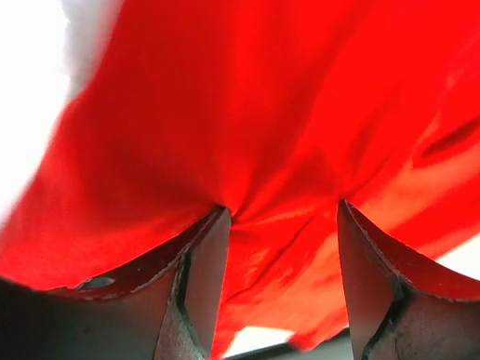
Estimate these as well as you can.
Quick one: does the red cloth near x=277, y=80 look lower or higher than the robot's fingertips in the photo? higher
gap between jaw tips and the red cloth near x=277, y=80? approx. 5.7 centimetres
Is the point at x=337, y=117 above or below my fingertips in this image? above
